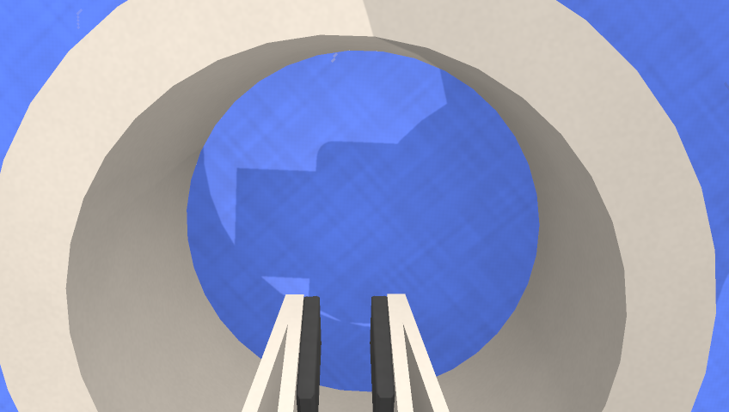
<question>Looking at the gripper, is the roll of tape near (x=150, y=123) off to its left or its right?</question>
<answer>Left</answer>
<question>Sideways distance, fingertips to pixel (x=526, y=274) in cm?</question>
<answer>3.9 centimetres right</answer>
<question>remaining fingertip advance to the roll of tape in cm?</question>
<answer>1.0 centimetres</answer>
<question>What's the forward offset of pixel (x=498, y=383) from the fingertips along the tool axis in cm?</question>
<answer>0.8 centimetres</answer>
